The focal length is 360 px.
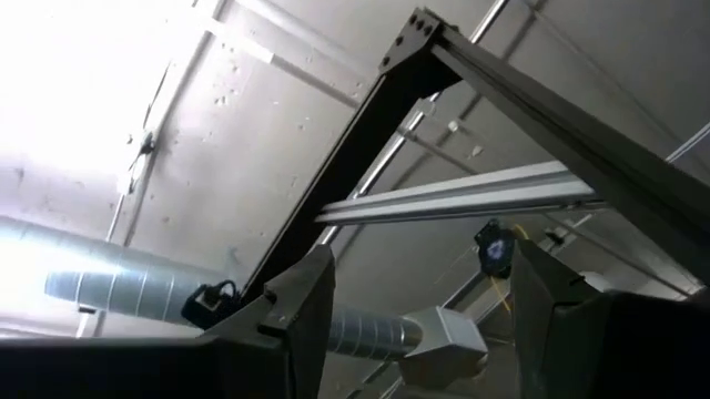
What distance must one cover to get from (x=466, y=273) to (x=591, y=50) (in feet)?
4.624

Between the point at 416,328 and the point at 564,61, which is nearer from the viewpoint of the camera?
the point at 564,61

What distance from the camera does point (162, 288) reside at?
1.609 metres

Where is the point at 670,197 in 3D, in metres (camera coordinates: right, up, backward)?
(0.089, 0.001, -0.101)

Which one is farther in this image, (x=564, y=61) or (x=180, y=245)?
(x=180, y=245)

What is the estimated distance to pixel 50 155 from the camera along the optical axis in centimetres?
157.8

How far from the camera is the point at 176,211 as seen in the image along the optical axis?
185.3 cm

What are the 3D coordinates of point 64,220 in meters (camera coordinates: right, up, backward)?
(-1.438, -0.085, -1.743)

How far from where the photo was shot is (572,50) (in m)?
1.659

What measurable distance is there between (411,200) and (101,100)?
5.645 ft

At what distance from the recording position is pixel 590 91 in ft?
5.870

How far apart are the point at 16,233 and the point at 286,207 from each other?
3.881ft

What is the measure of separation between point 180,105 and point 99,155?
44.2 cm

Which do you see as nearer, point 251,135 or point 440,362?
point 251,135

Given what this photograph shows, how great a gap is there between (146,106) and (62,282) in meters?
0.824

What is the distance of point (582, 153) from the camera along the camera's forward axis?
0.131 metres

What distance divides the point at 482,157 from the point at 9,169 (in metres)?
2.199

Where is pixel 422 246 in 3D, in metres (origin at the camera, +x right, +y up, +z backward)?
(0.393, -0.270, -2.205)

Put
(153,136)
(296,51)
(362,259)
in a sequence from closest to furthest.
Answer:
(296,51) → (153,136) → (362,259)

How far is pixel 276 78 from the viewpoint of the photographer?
5.230 ft

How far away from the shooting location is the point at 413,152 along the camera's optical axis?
1813 millimetres

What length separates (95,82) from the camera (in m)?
1.453

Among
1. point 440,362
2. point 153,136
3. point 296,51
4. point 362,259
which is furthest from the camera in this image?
point 362,259
